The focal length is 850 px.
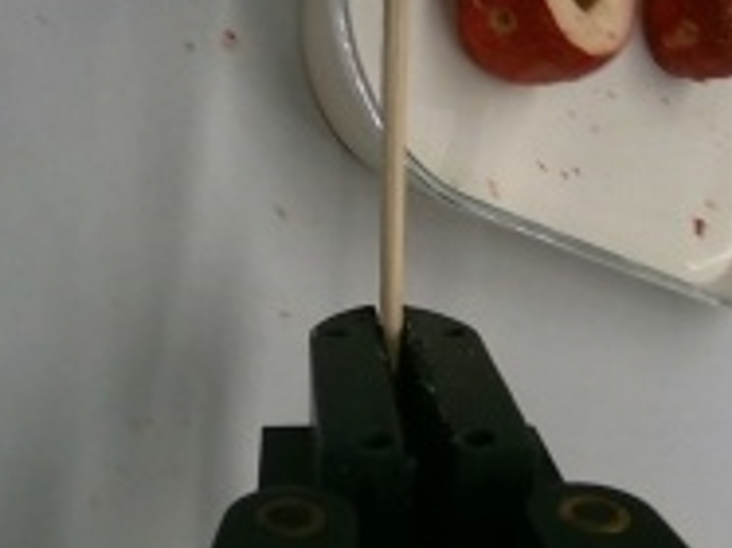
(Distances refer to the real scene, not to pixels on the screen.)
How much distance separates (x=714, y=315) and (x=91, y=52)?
0.529 feet

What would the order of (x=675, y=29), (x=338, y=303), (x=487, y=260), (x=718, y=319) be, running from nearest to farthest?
1. (x=338, y=303)
2. (x=487, y=260)
3. (x=675, y=29)
4. (x=718, y=319)

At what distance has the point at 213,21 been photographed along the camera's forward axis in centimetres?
12.6

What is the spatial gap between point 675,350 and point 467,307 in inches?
2.73

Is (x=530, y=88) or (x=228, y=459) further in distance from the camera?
(x=530, y=88)

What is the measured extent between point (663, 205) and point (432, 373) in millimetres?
127

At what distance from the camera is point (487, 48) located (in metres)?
0.15

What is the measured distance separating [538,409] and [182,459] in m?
0.08

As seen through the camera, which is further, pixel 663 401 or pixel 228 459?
pixel 663 401

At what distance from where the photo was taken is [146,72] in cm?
11.9

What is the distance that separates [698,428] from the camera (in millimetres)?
207

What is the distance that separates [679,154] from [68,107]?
140mm

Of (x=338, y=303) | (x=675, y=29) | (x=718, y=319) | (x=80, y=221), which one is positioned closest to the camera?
(x=80, y=221)

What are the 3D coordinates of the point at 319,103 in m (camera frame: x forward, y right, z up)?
(0.137, -0.008, 0.027)

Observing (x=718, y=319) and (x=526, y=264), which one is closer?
(x=526, y=264)

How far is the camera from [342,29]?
0.384 feet

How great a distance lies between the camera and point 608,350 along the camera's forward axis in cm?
18.5

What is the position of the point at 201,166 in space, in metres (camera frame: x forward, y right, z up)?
(0.124, -0.024, 0.016)

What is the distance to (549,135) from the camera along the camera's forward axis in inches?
6.67

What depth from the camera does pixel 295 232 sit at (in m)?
0.13

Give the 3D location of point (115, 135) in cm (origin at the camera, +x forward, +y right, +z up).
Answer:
(11.5, -3.4, 1.9)

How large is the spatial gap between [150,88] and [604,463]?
0.12m

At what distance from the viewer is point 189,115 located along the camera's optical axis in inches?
4.83
